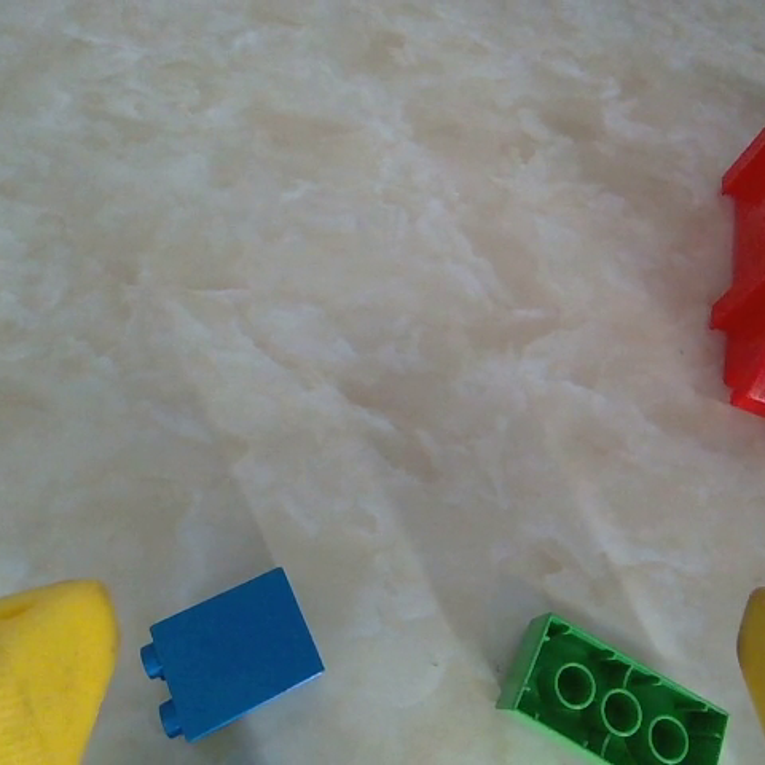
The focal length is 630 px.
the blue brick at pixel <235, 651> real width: 3.8 cm
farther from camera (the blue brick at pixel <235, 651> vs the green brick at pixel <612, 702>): the green brick
